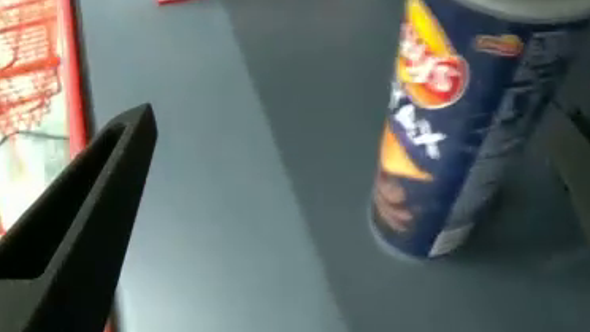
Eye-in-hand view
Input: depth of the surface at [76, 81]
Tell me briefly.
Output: In this image, the depth of the surface at [76, 81] is roughly 16.6 inches.
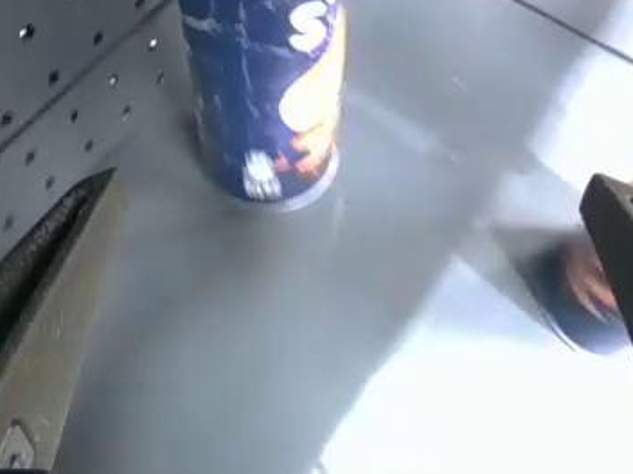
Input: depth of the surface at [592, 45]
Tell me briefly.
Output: In this image, the depth of the surface at [592, 45] is roughly 13.7 inches.
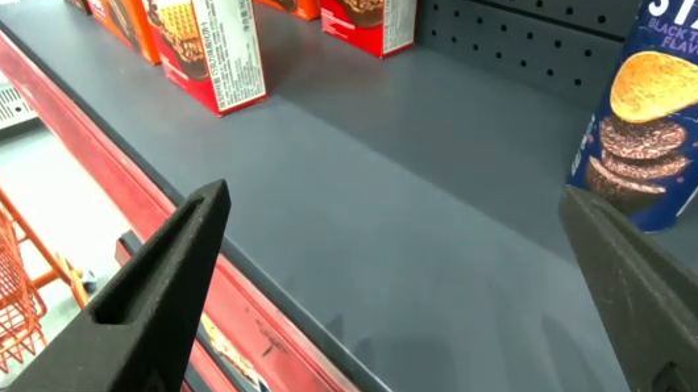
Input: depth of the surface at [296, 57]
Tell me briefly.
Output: In this image, the depth of the surface at [296, 57] is roughly 17.4 inches.
